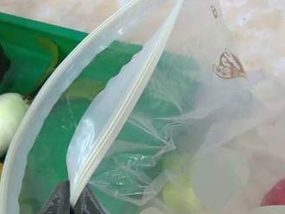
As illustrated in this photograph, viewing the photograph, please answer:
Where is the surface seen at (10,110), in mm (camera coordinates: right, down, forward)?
(-144, 4, 391)

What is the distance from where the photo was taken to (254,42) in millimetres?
387

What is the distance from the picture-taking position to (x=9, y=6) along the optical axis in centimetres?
56.6

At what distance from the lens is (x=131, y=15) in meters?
0.21

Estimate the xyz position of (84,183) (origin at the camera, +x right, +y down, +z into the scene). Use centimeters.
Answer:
(-2.0, 2.7, 12.7)

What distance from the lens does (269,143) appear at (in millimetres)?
318

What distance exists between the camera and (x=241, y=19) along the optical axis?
0.41m

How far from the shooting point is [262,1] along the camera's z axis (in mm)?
409

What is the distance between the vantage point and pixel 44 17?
1.709 feet

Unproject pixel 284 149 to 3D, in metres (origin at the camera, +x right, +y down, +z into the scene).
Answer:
(0.111, 0.035, 0.313)

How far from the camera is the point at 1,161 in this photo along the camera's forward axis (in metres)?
0.41

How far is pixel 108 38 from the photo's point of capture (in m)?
0.21
